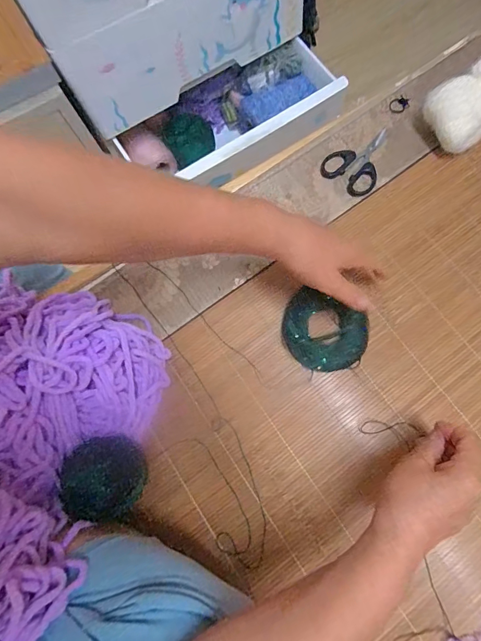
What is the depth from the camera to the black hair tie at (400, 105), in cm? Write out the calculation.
Opposite edges: (388, 105), (409, 105)
Actual span across the view ≈ 3.0 cm
Span in pixels = 409 − 388 = 21 px
Focal length ≈ 370 px
Depth = focal length × actual span / span in pixels = 370 × 3.0 / 21 = 52.9 cm
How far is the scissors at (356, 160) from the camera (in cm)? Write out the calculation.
Opposite edges: (320, 175), (386, 129)
Actual span across the view ≈ 11.0 cm
Span in pixels = √((386 − 320)² + (175 − 129)²) = 80 px
Depth = focal length × actual span / span in pixels = 370 × 11.0 / 80 = 50.9 cm
